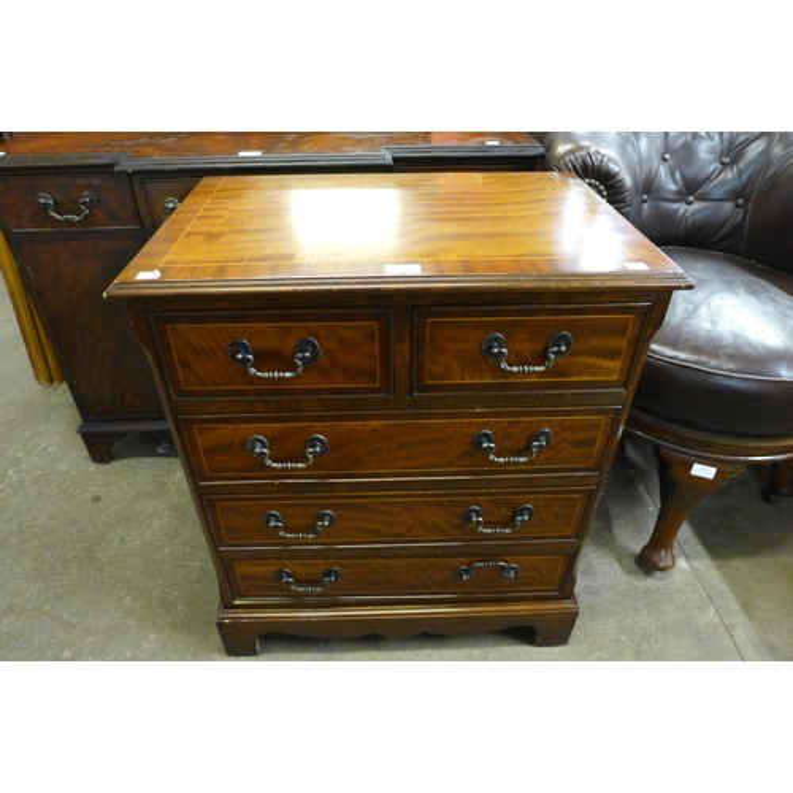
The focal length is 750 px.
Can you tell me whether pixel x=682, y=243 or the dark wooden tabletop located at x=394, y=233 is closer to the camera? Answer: the dark wooden tabletop located at x=394, y=233
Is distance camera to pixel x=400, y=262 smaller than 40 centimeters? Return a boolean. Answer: false
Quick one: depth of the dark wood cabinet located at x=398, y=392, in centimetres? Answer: about 82.6 centimeters
